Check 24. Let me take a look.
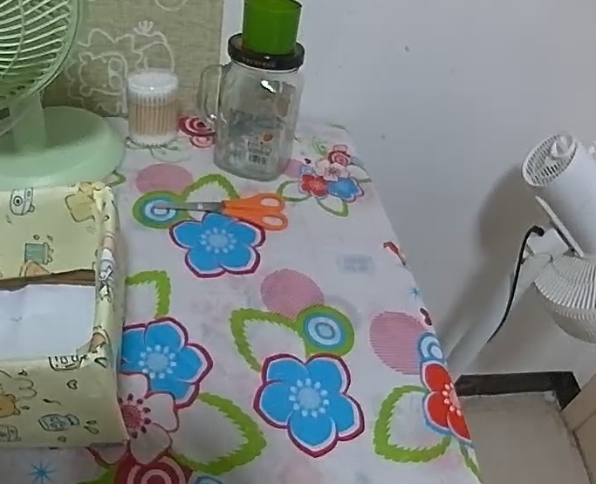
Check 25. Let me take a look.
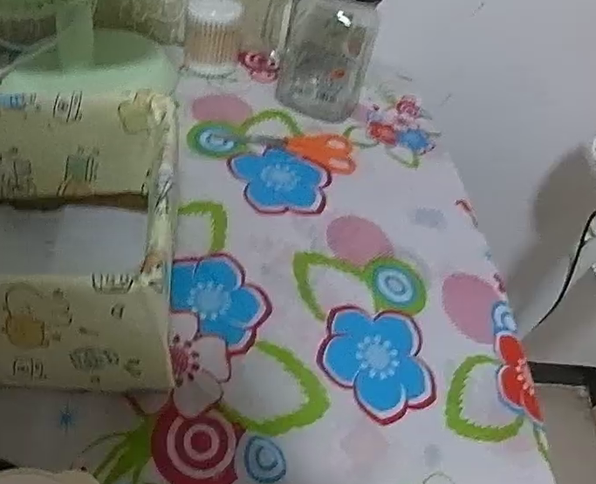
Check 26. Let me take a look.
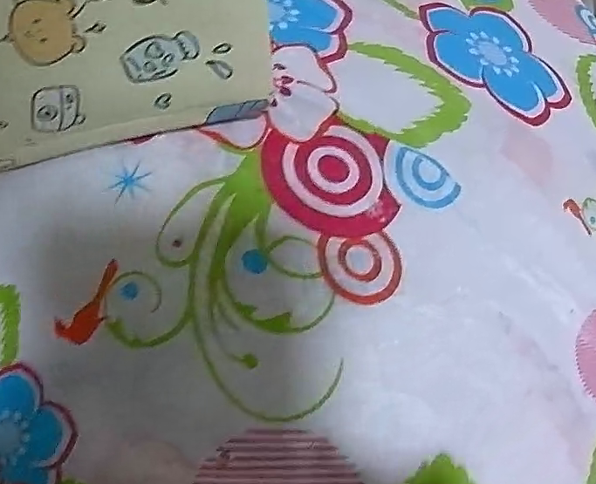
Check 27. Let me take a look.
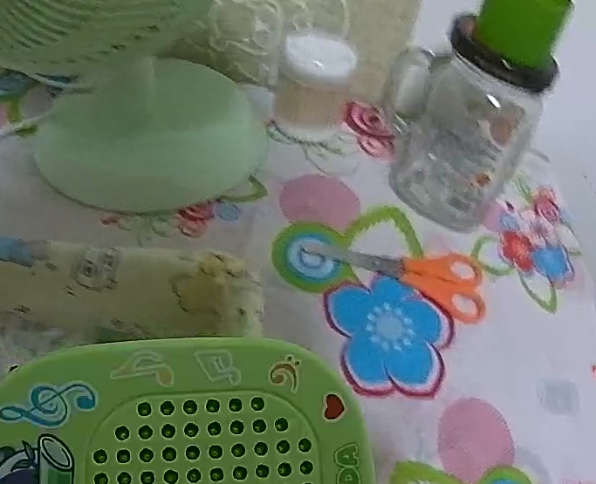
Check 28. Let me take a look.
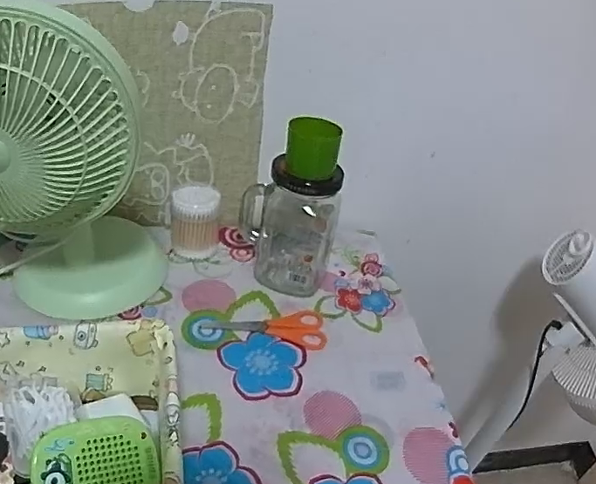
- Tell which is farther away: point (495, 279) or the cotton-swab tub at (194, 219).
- Point (495, 279).
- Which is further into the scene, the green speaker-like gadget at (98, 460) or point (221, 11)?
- Point (221, 11).
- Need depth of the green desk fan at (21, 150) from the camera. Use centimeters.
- Approximately 35.5 cm.
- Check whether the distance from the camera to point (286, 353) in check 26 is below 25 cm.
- Yes.
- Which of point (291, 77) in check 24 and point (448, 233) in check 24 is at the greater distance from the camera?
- Point (448, 233) in check 24.
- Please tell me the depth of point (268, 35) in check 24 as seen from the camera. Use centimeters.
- Approximately 46.8 cm.
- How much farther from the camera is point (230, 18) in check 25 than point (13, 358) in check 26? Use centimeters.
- 34.5 cm.
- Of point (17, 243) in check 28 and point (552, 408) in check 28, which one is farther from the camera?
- Point (552, 408) in check 28.
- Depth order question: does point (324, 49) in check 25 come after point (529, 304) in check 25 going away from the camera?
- No.
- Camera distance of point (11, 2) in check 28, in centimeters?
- Approximately 31.1 cm.
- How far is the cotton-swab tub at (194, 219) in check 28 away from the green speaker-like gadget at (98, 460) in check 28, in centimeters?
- Approximately 32.0 cm.
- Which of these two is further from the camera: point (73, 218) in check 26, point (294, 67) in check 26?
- Point (294, 67) in check 26.
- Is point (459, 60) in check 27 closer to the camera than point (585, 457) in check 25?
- Yes.
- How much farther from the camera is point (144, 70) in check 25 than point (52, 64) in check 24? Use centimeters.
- 10.9 cm.
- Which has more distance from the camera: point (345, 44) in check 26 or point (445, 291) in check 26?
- Point (345, 44) in check 26.
